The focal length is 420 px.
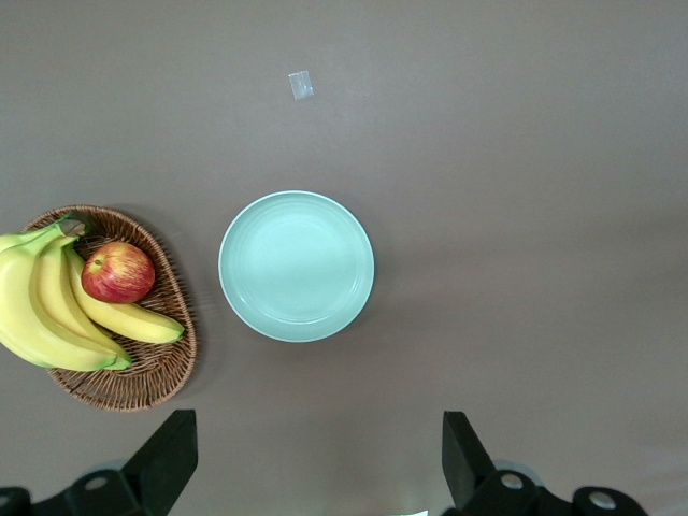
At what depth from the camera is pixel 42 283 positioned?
0.46 m

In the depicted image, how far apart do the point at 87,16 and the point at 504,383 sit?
28.14 inches

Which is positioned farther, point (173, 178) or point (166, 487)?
point (173, 178)

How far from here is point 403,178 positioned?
53.5 cm

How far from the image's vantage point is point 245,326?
1.874ft

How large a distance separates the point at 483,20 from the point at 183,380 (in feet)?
1.94

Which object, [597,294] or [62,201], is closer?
[62,201]

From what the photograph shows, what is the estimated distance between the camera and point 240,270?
545 mm

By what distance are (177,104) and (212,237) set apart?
16.7cm

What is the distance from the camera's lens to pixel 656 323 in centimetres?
58.7

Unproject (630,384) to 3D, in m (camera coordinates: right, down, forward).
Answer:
(0.415, 0.179, 0.606)

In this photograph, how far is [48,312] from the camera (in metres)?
0.47

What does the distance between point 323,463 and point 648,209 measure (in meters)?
0.58

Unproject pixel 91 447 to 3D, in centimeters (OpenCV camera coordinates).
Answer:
(-37.4, 27.1, 60.4)

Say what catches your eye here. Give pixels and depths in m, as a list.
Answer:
- brown wicker basket (162, 377): 0.567 m
- red-yellow apple (119, 272): 0.478 m

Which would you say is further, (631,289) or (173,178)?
(631,289)

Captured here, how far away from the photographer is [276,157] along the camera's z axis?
1.723 feet

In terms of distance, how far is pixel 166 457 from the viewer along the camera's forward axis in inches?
4.88
